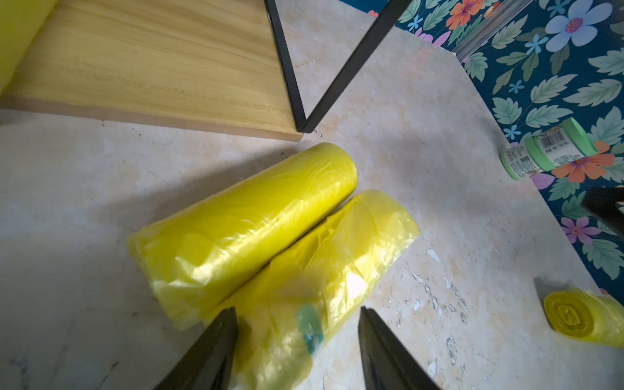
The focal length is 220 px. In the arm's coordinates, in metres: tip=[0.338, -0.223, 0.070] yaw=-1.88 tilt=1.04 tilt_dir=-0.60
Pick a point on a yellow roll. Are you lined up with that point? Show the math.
Yellow roll: at (297, 301)
Spot straight below the gripper: (300, 319)
Offset right in the image ≈ -0.001 m
Offset up in the image ≈ 0.007 m
Image right, in the arm's axes = (cos(yaw), sin(yaw)) = (cos(-1.88), sin(-1.88)) = (-0.304, -0.953)
Image up, in the arm's axes = (-sin(yaw), cos(yaw)) = (0.953, -0.304)
Move = offset right * image right + offset up * image up = -0.001 * (-0.304, -0.953) + 0.007 * (0.953, -0.304) = (0.007, -0.001) m
Target = tip + move = (0.338, -0.223) + (0.007, -0.001) = (0.345, -0.224) m
Distance to move = sqrt(0.007^2 + (-0.001)^2) = 0.007 m
Lined up (within 0.02 m)? 0.007 < 0.02, so yes
